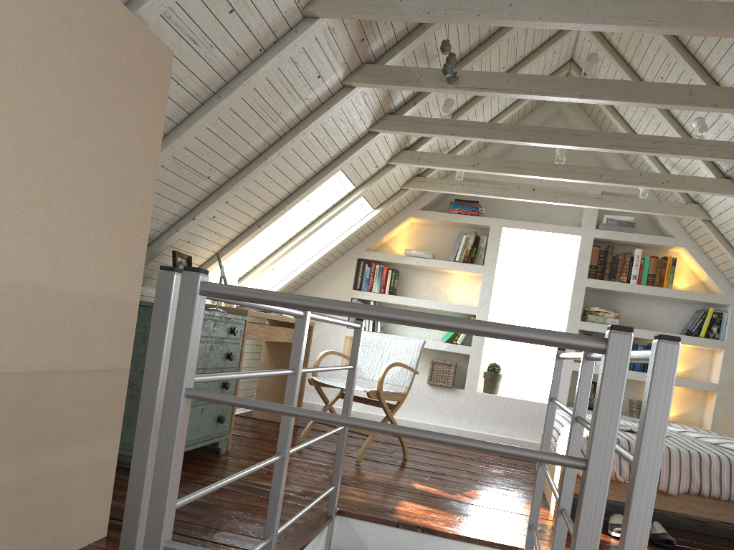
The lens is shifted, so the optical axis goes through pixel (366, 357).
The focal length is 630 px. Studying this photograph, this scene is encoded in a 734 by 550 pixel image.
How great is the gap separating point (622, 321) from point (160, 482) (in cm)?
466

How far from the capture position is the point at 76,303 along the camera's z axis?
1697 millimetres

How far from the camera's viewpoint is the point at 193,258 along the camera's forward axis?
11.6 feet

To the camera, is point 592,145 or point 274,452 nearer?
point 592,145

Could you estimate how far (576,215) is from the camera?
5.06 meters

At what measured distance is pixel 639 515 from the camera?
92cm

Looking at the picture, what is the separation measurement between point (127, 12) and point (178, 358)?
1.24 meters

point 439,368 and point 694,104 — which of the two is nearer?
point 694,104

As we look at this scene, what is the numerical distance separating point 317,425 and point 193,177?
8.51ft

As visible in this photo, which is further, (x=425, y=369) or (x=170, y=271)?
(x=425, y=369)

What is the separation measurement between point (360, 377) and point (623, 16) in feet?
8.96

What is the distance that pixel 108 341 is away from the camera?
6.12 feet

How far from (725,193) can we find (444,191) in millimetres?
1779

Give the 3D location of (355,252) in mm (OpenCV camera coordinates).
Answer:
(-98, -866, 5221)

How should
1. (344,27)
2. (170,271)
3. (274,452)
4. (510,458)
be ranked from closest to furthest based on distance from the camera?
1. (170,271)
2. (344,27)
3. (274,452)
4. (510,458)

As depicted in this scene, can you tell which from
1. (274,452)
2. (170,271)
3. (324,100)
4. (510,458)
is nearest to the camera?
(170,271)

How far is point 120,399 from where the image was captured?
1.97 meters

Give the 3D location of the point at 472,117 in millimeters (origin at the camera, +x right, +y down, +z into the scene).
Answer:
(711, -1614, 4238)

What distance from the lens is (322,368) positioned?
2.12 meters

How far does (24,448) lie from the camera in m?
1.59

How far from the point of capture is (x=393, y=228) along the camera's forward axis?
516 cm

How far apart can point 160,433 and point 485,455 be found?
4044 millimetres

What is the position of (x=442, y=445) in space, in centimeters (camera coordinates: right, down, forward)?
(59, 70, 494)
